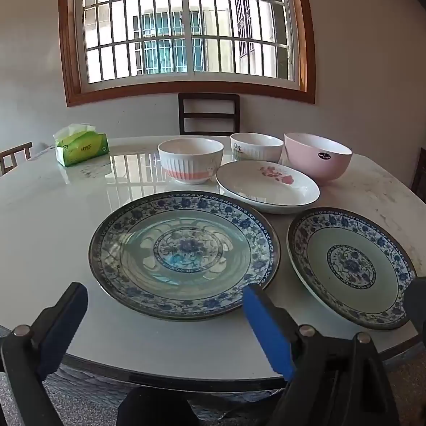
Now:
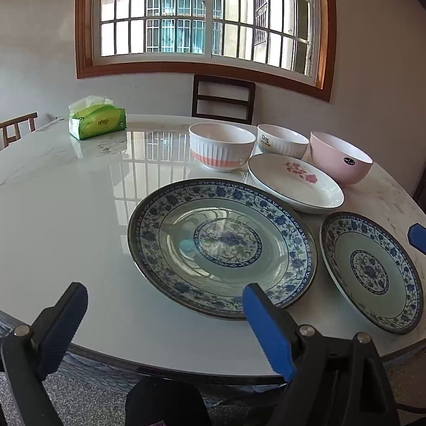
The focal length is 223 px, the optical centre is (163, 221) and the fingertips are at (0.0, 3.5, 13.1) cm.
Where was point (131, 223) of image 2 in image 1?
[94, 237]
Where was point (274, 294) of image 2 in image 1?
[228, 296]
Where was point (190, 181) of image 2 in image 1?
[155, 195]
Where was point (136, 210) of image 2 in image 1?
[100, 226]
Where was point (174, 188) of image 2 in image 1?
[139, 203]
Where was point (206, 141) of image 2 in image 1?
[176, 157]
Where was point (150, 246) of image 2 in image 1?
[110, 258]
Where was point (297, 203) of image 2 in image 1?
[265, 205]
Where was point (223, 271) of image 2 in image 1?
[179, 276]
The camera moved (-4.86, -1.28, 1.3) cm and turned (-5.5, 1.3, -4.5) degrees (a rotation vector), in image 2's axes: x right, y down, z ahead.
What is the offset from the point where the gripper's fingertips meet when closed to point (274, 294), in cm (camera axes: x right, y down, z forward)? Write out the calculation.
Same point in image 1: (228, 296)
Lens distortion: too large to triangulate
Depth ≈ 16.7 cm
Right of the camera ≈ 9.4 cm
Down from the camera ≈ 6.2 cm
Offset = (right, down, depth) - fingertips = (9.4, 6.2, 16.7) - (0.0, 3.5, 13.1) = (9.4, 2.7, 3.6) cm
Would closing now pinch that exact spot? no
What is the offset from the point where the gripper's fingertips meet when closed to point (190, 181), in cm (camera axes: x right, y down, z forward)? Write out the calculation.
Same point in image 1: (155, 195)
Lens distortion: small
Without the rotation = (155, 195) rotated by (5.5, -1.3, 4.5) degrees = (153, 172)
Disparity in x = 153 - 190 = -37 px
Pixels from centre = 153 - 163 = -10 px
Depth = (focal length · move right - pixels from centre · move ahead) / disparity = (223 · (-4.86) - (-10) · 1.3) / (-37) = (-1083.78 - (-13)) / (-37) = -1070.78 / (-37) = 28.9 cm
Right of the camera = (x - centre x) · depth / focal length = (190 - 163) · 28.9 / 223 = 3.5 cm
Down from the camera = (y - centre y) · depth / focal length = (181 - 221) · 28.9 / 223 = -5.2 cm
Offset = (right, down, depth) - fingertips = (3.5, -5.2, 28.9) - (0.0, 3.5, 13.1) = (3.5, -8.7, 15.8) cm
Would closing now pinch that exact spot? no
